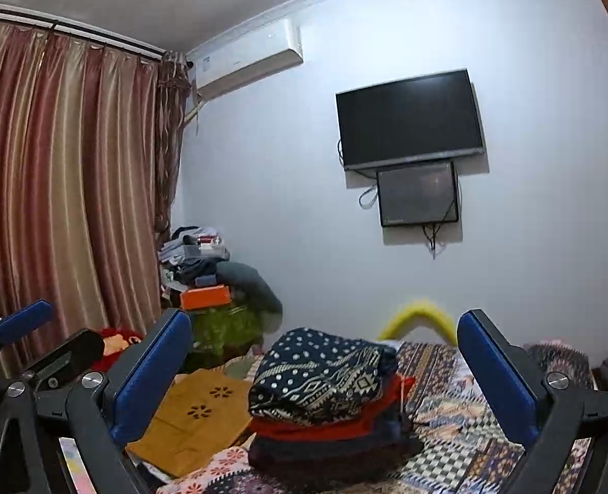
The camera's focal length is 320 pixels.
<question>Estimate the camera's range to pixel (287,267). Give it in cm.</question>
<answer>I'd say 193 centimeters.</answer>
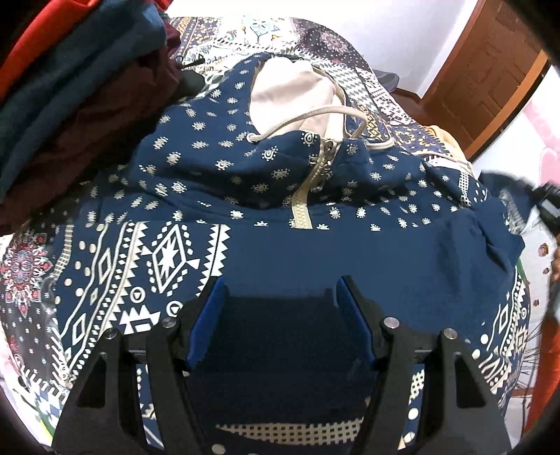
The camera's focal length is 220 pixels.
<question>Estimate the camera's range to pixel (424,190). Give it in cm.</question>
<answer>I'd say 22 centimeters.</answer>
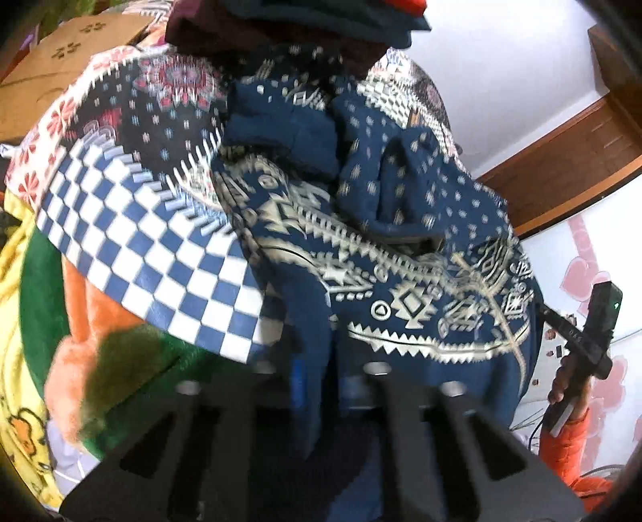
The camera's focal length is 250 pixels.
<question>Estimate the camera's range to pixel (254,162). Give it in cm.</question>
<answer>I'd say 17 centimeters.</answer>
